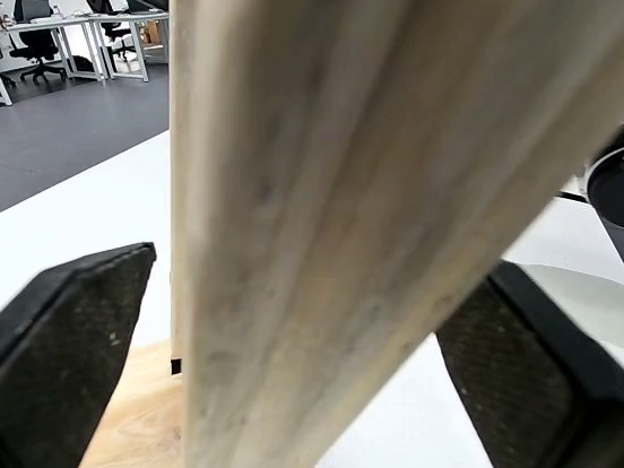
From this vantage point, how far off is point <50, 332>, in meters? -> approx. 0.061 meters
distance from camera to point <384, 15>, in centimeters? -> approx. 3.8 centimeters
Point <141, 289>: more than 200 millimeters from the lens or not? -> nope
